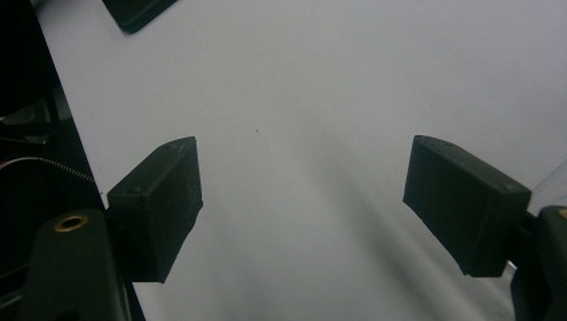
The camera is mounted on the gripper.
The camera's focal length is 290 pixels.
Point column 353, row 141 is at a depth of 16.4 centimeters.
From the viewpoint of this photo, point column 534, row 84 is 14.8 centimeters away.
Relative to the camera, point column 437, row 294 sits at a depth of 12.6 centimeters.
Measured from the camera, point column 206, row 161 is 18.7 centimeters away.
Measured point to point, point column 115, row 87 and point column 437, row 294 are 26.4 centimeters apart.
